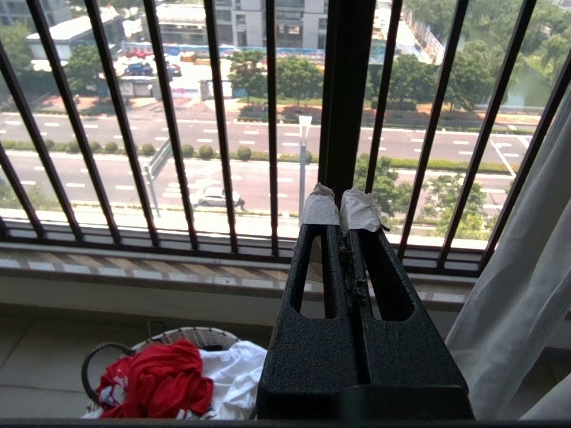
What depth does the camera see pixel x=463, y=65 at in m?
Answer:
0.80
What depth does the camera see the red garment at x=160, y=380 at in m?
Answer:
0.82
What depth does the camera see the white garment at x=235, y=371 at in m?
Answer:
0.87
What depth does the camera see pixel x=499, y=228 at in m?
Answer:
1.06
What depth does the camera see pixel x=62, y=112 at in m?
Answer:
1.01
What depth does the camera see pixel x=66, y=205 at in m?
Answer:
1.18
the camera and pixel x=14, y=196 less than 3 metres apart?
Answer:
yep
